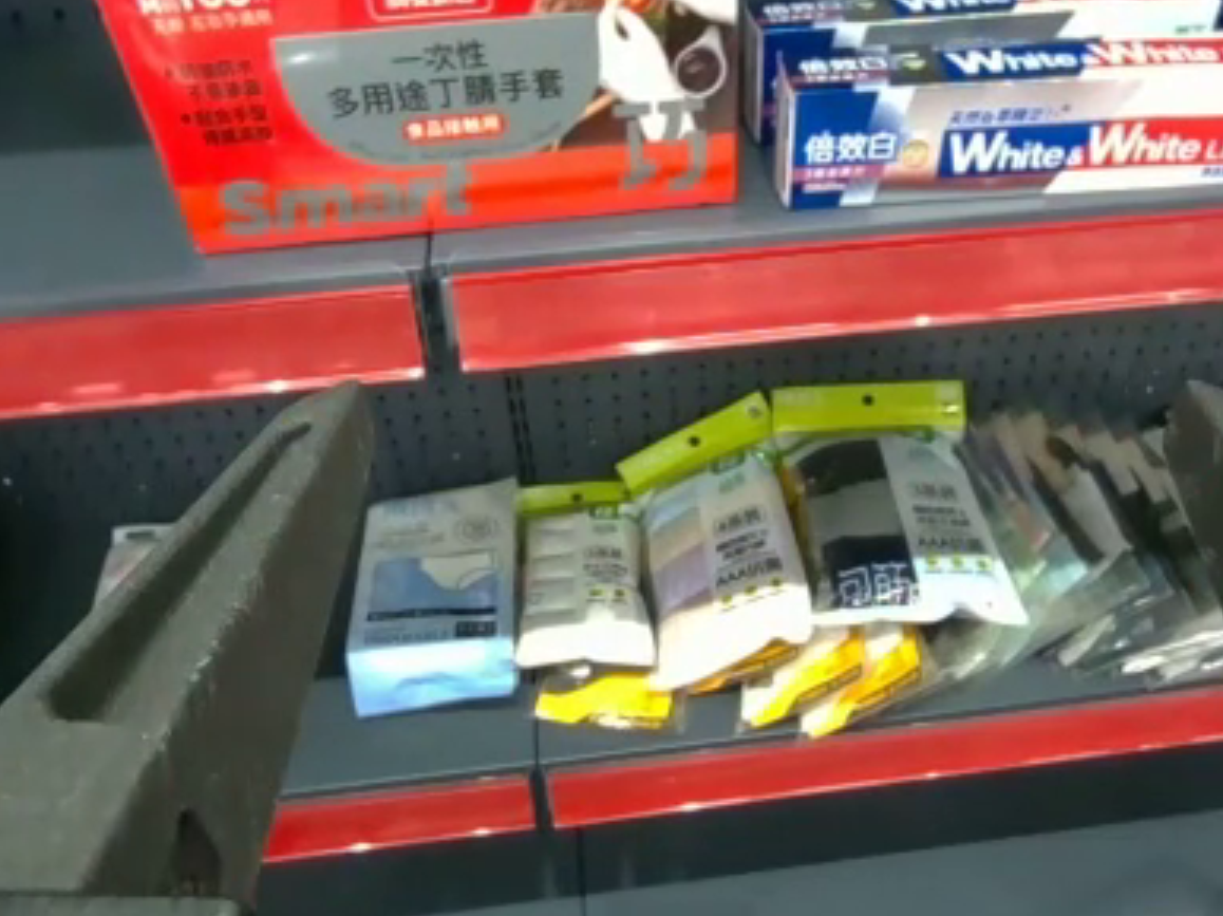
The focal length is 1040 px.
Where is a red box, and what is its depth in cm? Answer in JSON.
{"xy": [429, 58], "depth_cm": 39.6}
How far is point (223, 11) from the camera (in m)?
0.374
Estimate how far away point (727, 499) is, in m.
0.785
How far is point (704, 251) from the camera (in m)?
0.432
